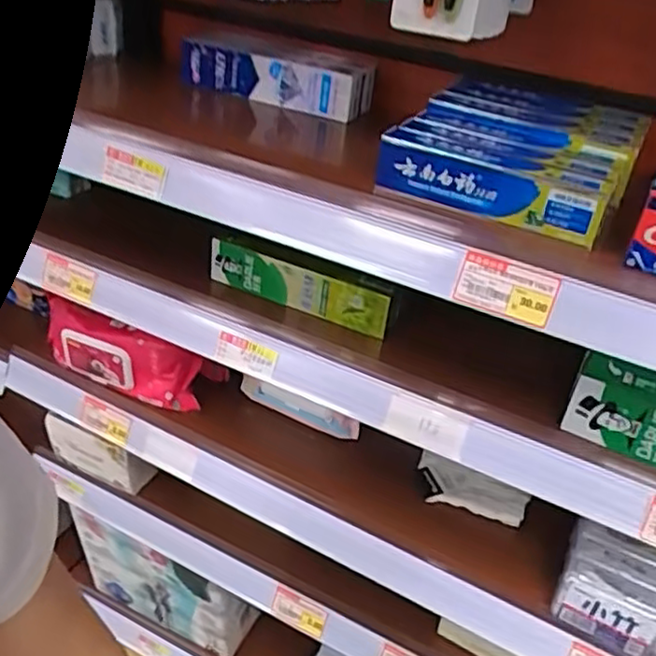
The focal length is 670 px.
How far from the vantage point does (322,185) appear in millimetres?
538

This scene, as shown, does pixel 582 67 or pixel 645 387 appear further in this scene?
pixel 582 67

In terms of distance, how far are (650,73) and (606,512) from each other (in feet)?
1.228

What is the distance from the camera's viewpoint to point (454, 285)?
1.595ft

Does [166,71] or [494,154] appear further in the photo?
[166,71]

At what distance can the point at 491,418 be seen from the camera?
55.1cm

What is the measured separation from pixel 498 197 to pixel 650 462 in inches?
9.58

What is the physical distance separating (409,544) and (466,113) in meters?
0.408

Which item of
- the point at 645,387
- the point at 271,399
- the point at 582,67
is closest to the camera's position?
the point at 645,387

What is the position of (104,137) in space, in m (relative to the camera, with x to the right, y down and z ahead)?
(-0.191, -0.162, 0.575)

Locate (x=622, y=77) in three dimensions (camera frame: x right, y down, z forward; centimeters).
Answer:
(27.3, -23.2, 62.3)

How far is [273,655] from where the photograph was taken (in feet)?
3.198

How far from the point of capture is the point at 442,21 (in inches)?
18.65

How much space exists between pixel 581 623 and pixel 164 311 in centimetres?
47.5

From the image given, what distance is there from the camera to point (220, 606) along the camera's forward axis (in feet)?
3.004

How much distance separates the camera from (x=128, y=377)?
759mm

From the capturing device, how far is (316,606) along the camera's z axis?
2.585 ft

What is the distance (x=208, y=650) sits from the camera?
0.994m

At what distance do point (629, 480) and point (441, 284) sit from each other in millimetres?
214

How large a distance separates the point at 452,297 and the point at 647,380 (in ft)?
0.535

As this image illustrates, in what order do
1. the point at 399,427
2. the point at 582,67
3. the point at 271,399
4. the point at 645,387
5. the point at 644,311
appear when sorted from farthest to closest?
the point at 271,399 → the point at 582,67 → the point at 399,427 → the point at 645,387 → the point at 644,311

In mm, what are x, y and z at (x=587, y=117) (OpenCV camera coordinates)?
(238, -193, 617)
